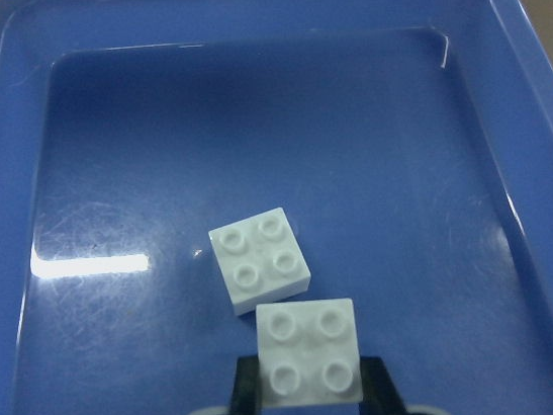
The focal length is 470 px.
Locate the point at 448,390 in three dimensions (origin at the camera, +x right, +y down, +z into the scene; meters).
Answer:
(0.066, 0.070, 0.179)

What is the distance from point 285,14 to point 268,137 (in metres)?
0.07

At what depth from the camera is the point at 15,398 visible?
176 millimetres

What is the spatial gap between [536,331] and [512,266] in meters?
0.03

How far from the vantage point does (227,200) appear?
0.21 m

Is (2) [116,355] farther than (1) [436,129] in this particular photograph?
No

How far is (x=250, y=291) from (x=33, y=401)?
0.09 m

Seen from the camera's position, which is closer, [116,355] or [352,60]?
[116,355]

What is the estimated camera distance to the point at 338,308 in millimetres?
150

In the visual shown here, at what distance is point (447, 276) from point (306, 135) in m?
0.09

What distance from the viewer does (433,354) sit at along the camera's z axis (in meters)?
0.18

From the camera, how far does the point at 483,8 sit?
0.789 ft

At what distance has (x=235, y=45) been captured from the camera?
0.26m

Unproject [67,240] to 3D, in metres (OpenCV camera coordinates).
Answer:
(-0.092, 0.014, 0.205)

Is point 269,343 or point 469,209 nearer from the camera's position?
point 269,343

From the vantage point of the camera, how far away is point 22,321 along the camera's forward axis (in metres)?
0.19

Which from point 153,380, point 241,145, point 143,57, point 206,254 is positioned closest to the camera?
point 153,380

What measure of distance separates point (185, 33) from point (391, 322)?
0.597 feet

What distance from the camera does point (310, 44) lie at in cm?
25.9

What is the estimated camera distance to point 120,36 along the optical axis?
25.1cm

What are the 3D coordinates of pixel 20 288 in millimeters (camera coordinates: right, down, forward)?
(-107, 34, 194)

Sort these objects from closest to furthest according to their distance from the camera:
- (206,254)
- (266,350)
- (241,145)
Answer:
(266,350) → (206,254) → (241,145)

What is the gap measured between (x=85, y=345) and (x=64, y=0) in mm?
168
